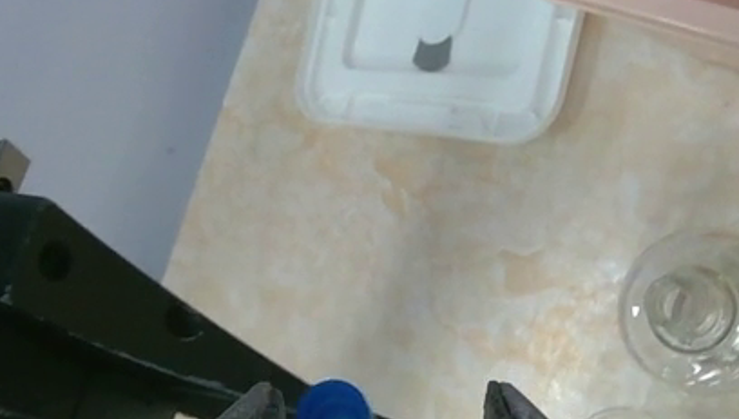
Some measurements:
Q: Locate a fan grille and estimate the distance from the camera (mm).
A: not visible
Q: Give a pixel on the cap, and its distance along the optical axis in mm.
A: (332, 414), 133 millimetres
Q: I want the one farther from the camera, the point at (334, 31) or the point at (451, 354).
A: the point at (334, 31)
